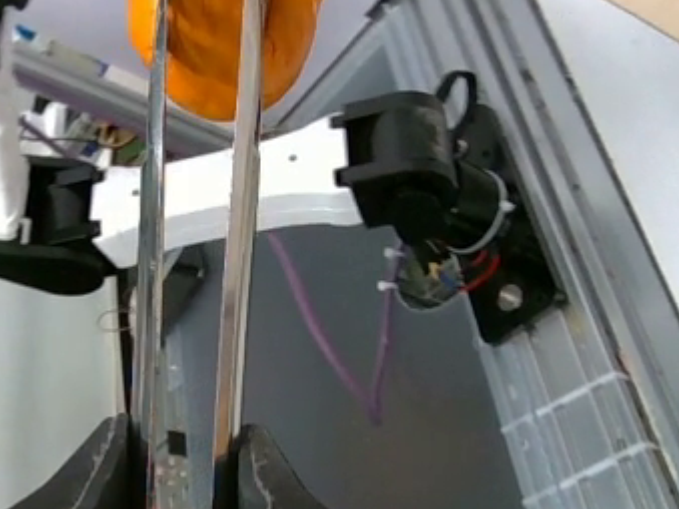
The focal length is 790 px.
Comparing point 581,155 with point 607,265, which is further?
point 581,155

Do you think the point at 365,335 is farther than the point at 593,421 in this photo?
Yes

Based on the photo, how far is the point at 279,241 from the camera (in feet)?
2.858

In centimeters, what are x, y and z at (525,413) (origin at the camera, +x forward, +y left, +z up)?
(56.0, -12.8, -11.1)

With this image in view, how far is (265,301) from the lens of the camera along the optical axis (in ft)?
2.819

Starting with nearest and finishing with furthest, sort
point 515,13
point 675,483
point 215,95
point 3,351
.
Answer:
point 215,95
point 675,483
point 515,13
point 3,351

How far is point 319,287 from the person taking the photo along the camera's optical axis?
0.790m

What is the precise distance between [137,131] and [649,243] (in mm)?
545

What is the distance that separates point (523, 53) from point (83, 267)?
0.393 meters

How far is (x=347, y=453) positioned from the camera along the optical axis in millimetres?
686

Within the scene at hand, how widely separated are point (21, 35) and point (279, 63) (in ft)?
2.318

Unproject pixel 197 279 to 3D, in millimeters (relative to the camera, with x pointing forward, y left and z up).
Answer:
(990, 181, -32)

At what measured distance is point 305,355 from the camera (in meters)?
0.776

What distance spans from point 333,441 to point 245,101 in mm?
589

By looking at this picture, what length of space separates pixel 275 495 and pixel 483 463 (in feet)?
1.647

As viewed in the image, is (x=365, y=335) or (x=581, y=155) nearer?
(x=581, y=155)

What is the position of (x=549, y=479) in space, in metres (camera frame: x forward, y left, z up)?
(0.530, -0.138, -0.150)

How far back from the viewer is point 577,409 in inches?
21.05

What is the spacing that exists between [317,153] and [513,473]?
0.260 meters

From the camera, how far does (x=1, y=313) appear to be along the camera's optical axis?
263.6 centimetres

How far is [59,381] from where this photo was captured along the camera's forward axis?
2.636m

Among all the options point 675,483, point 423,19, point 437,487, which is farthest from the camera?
point 423,19

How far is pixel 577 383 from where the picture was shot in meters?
0.541
